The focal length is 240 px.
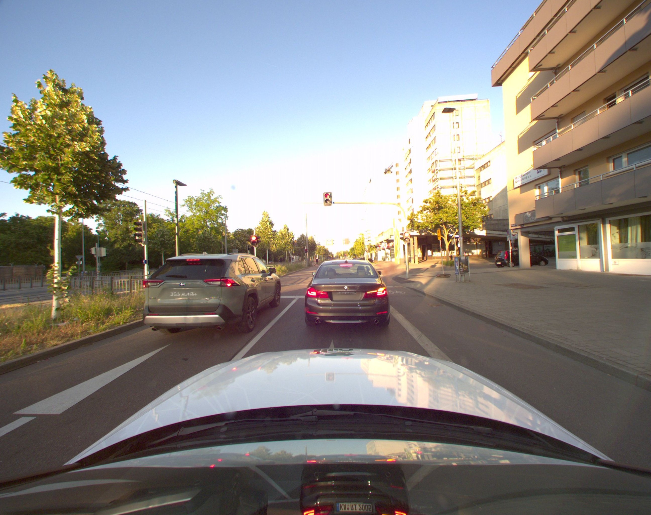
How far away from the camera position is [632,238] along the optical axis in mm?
11095

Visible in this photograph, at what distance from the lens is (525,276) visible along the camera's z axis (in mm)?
12273

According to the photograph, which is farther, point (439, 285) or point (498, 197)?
point (498, 197)

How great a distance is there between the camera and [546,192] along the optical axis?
15.0 metres

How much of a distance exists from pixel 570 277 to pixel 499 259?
11661mm

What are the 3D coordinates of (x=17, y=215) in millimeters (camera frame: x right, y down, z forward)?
(-56231, -7146, 43887)

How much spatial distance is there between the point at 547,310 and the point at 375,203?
475 inches

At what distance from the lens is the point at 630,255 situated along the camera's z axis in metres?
10.9

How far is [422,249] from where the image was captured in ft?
166

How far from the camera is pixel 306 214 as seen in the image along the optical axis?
4537 centimetres

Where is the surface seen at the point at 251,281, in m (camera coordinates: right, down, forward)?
(-1.74, 0.55, 5.35)

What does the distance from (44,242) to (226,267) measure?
48979 millimetres

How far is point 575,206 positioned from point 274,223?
23536 mm

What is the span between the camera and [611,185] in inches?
389

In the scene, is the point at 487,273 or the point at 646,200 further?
the point at 487,273

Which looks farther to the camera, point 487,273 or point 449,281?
point 487,273

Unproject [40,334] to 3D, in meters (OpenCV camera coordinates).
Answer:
(-5.58, 1.49, 4.70)

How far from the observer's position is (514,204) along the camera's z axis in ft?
57.9

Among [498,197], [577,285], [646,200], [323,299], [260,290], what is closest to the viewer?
[323,299]

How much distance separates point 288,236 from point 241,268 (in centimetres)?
3004

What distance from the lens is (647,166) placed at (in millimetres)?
8708

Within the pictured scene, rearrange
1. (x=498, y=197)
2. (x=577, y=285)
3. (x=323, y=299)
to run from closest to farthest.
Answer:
(x=323, y=299), (x=577, y=285), (x=498, y=197)

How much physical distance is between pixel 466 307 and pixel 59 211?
35.3 ft
